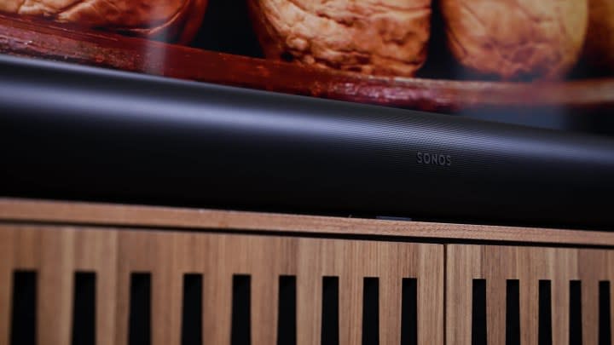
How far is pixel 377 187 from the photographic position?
772 millimetres

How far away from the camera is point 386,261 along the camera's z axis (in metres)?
0.75

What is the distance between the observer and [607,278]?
0.90m

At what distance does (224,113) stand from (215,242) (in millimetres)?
123

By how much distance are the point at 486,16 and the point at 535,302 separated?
0.46 metres

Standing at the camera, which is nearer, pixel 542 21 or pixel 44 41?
pixel 44 41

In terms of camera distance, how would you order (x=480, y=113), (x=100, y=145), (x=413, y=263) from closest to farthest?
(x=100, y=145)
(x=413, y=263)
(x=480, y=113)

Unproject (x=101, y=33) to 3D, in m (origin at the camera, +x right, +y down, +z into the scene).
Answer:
(-0.23, -0.16, 0.83)

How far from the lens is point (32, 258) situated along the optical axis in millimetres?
580

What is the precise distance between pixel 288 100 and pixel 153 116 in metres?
0.15

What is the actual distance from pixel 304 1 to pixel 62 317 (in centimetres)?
54

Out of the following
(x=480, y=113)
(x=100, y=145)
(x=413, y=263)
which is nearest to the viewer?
(x=100, y=145)

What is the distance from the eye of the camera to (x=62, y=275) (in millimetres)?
590

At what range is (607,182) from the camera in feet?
3.01

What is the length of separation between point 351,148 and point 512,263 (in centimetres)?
23

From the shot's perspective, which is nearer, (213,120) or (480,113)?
(213,120)

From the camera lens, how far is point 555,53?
1.14 m

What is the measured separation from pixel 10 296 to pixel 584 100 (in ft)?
2.97

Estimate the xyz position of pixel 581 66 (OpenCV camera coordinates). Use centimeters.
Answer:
(43, -17, 115)

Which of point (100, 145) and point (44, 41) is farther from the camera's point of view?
point (44, 41)

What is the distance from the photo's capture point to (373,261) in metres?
0.74

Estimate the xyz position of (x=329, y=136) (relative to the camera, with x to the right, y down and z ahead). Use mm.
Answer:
(23, -36, 745)

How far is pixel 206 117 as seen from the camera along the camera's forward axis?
0.68 metres
